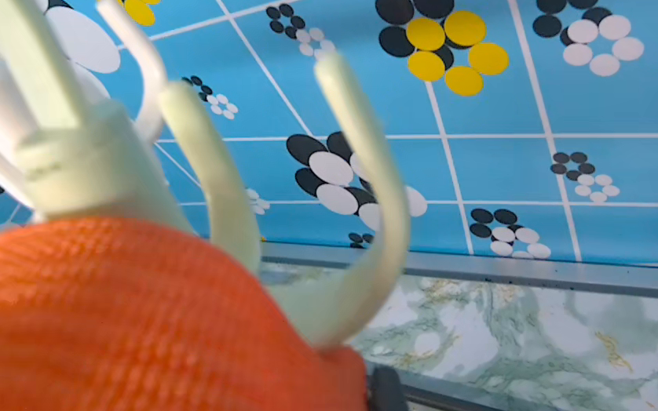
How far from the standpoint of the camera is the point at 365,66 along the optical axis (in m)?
0.469

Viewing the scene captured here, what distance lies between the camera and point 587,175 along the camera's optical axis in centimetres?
48.3

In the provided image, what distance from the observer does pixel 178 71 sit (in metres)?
0.566

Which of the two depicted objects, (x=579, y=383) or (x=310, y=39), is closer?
(x=310, y=39)

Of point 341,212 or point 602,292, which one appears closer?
point 602,292

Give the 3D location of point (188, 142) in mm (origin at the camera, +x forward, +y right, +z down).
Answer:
(123, -33, -15)

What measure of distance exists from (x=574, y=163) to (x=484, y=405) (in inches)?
8.95

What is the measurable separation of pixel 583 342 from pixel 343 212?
28.7 centimetres

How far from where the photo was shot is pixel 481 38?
402 mm

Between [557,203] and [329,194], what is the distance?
25.6 cm

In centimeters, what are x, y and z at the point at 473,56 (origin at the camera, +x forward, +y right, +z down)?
(42.0, 12.1, -11.6)

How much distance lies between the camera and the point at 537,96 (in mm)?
430

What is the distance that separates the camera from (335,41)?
45.7cm

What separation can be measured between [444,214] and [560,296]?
0.139m

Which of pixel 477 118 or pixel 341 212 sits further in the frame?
pixel 341 212

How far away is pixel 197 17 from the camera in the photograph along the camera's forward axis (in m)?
0.489

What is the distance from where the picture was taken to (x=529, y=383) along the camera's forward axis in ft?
1.713

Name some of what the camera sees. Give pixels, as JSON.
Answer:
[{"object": "strap", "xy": [130, 358]}, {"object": "pale green hook", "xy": [82, 163]}]
